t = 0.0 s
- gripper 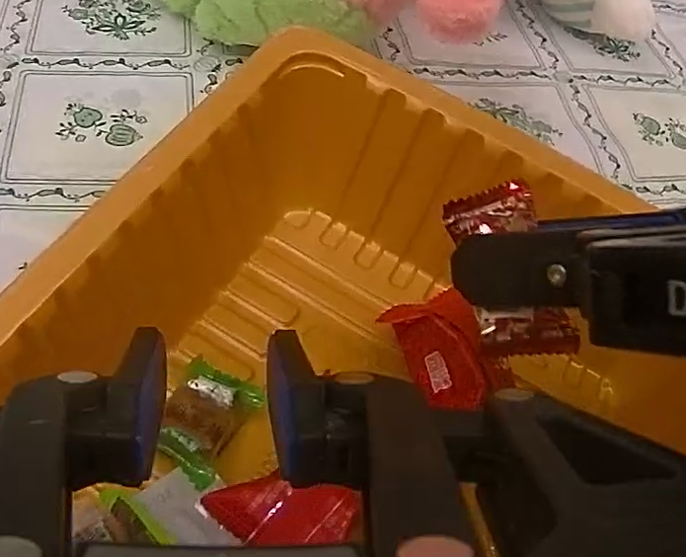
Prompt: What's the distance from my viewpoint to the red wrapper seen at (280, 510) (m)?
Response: 0.207 meters

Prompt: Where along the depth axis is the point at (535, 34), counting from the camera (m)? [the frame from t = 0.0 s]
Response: 0.423 meters

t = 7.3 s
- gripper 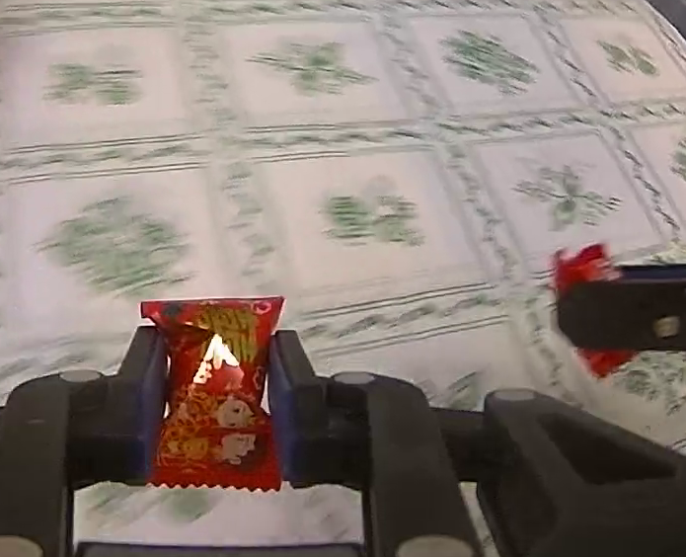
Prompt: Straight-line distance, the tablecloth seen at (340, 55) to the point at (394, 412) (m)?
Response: 0.275 meters

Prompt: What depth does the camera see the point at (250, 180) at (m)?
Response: 0.290 meters

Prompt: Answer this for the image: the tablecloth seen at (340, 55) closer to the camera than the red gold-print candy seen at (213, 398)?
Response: no

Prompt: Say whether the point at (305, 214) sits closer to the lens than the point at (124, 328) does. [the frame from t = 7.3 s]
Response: no

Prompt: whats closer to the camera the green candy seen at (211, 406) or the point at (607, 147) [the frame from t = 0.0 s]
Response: the green candy seen at (211, 406)

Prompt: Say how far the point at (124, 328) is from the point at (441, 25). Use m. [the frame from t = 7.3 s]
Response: 0.238 meters

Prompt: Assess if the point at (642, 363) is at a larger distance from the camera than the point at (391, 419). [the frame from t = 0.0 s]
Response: yes

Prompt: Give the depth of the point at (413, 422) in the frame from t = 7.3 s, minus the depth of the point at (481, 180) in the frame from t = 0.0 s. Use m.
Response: -0.169 meters

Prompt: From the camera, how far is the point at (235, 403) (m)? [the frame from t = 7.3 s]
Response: 0.138 meters

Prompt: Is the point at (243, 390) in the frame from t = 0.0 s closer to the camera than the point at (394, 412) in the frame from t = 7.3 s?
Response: no

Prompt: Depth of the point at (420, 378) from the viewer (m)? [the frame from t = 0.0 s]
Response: 0.256 meters

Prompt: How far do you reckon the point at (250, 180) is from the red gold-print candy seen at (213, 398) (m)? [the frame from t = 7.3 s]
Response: 0.164 meters

